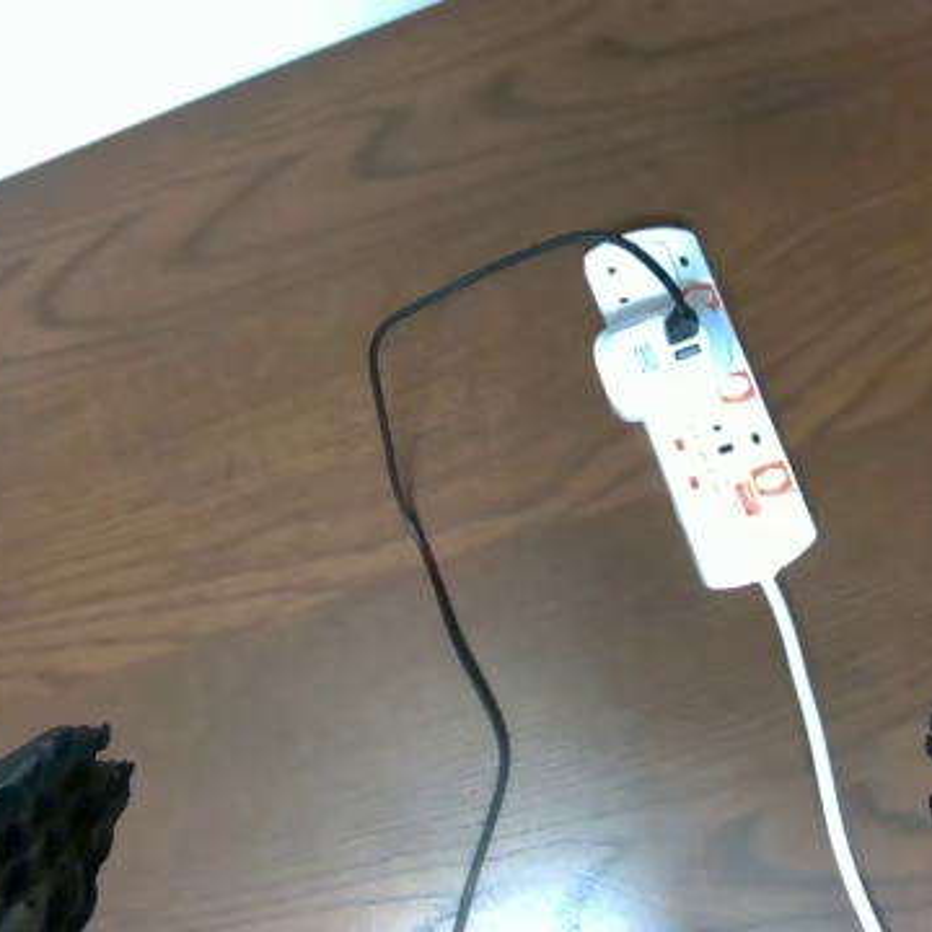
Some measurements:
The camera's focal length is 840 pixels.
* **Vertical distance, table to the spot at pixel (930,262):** 0.0 cm
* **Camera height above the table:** 49.2 cm
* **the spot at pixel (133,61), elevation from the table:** 5.2 cm
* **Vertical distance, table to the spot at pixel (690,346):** 6.1 cm
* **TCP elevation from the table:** 39.4 cm
